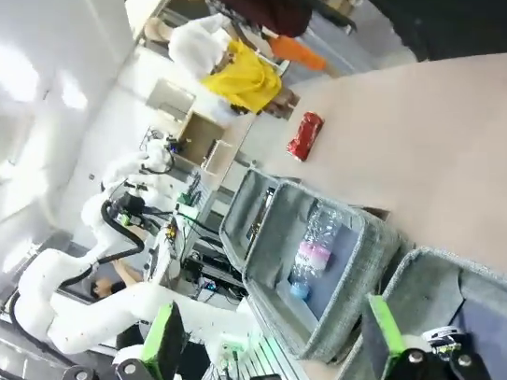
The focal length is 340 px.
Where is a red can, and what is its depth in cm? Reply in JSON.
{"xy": [304, 136], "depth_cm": 84.2}
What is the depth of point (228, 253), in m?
0.84
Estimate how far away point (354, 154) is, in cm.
66.1
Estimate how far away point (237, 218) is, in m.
0.99
